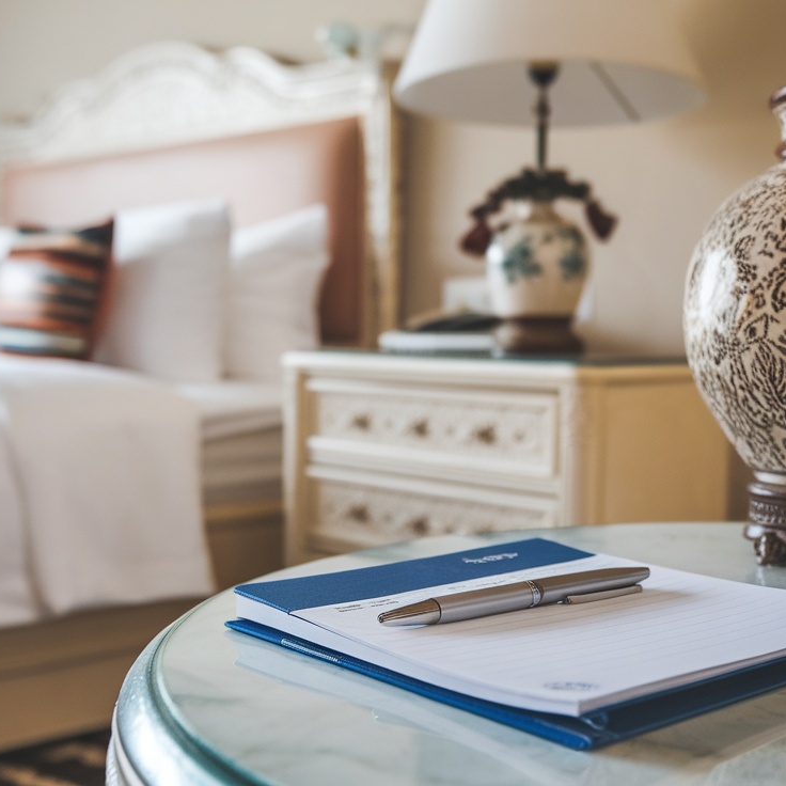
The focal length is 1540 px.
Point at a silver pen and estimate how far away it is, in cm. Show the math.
Pixel: (519, 596)
Endpoints: (376, 618), (645, 576)
Span in the image = sqrt((645 - 376)**2 + (618 - 576)**2) = 272 px
Actual span ~ 11.2 cm
Depth = focal length * actual span / span in the image = 1540 * 11.2 / 272 = 63.4 cm
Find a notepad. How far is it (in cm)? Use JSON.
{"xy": [563, 633], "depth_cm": 60.0}
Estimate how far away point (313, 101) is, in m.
2.266
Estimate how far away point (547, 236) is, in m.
1.544
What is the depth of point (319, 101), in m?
2.250
